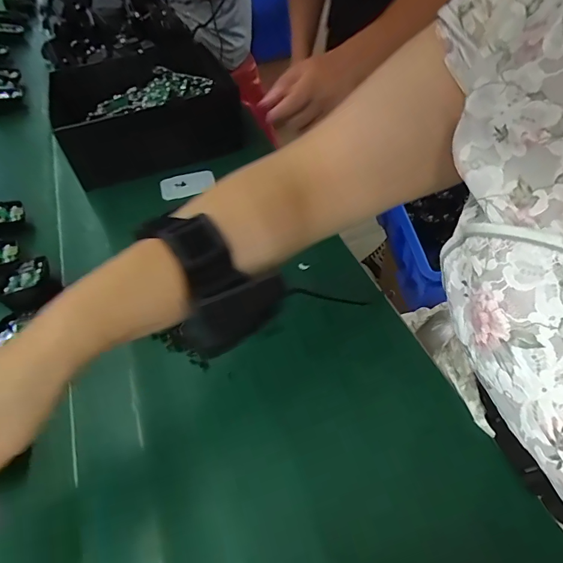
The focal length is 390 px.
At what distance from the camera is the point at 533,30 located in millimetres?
171

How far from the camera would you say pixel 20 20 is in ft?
2.99

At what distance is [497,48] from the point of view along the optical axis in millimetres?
180

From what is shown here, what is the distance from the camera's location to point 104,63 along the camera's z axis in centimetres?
56.6

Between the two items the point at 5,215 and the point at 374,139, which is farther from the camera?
the point at 5,215

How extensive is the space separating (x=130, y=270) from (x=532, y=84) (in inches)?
8.73

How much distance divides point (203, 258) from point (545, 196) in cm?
18.7

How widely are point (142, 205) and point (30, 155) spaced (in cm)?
27.7

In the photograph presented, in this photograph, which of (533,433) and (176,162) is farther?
(176,162)

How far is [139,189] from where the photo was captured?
0.53 meters

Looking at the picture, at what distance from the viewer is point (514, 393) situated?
0.607 ft

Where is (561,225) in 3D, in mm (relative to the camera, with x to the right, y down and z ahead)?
(128, -26, 180)

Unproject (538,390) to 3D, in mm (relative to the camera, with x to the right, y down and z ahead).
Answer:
(114, 48, 174)

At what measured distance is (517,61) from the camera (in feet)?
0.59

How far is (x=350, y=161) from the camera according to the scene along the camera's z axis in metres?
0.27

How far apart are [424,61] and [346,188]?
87mm

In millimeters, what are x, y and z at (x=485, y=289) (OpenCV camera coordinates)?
(101, 4, 195)

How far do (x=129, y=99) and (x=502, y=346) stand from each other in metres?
0.55

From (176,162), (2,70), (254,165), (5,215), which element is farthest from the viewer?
(2,70)

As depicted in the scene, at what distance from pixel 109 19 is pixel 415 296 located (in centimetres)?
75.4

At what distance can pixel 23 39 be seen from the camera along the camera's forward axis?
84.5 centimetres

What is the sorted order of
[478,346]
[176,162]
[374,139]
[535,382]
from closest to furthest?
[535,382] → [478,346] → [374,139] → [176,162]

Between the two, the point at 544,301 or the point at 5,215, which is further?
the point at 5,215
